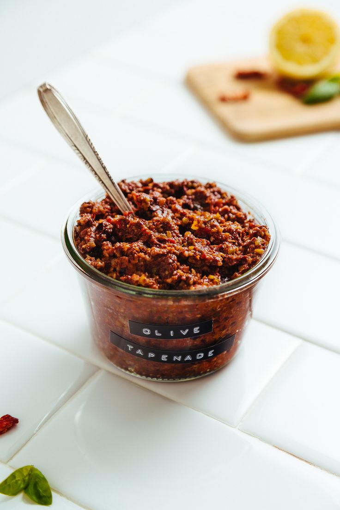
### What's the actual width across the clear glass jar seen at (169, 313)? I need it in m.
Something like 0.102 meters.

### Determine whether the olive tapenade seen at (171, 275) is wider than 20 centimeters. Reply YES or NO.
NO

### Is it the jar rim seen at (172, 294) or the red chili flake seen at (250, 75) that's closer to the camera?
Looks like the jar rim.

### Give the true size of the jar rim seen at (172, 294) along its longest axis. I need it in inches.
It's about 4.2 inches long.

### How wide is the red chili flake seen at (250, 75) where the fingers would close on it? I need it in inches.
About 0.3 inches.

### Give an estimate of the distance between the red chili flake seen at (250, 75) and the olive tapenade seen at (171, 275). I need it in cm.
Roughly 38.7 centimeters in a straight line.

